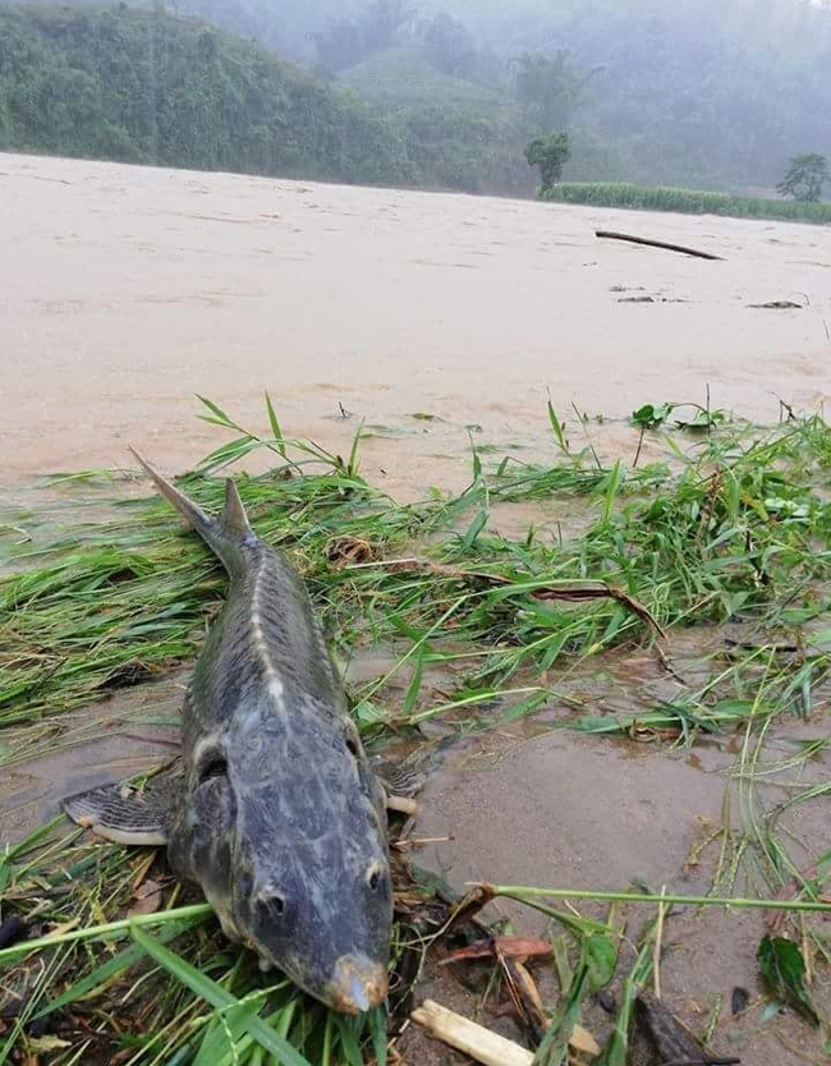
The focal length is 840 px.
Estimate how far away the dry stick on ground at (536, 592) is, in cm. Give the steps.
Opposite edges: (384, 562), (663, 630)
Physical size ≈ 31.3 cm
Size in the image = sqrt((663 - 384)^2 + (630 - 562)^2) = 287 px
Distance from the camera = focal length * physical size / size in the image = 840 * 31.3 / 287 = 91.6 cm
